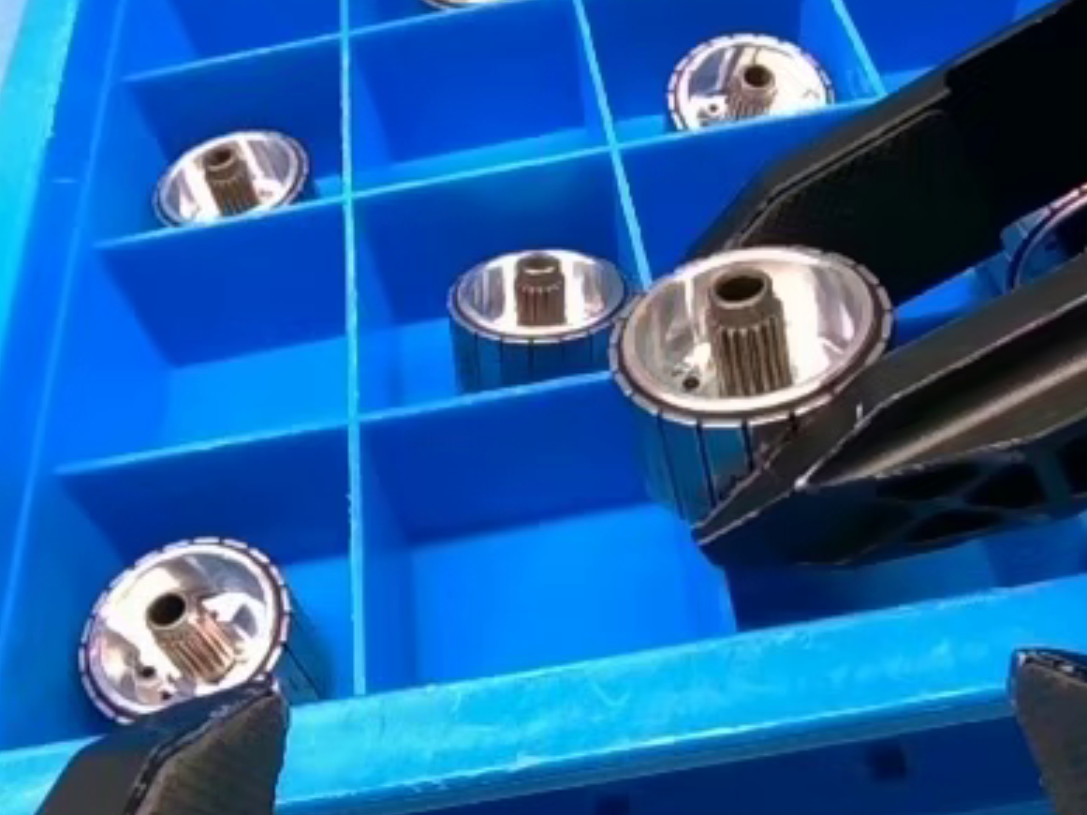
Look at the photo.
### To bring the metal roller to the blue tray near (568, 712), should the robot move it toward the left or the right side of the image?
left

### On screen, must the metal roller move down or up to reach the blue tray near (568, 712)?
down

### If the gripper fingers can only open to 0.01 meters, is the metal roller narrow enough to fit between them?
no

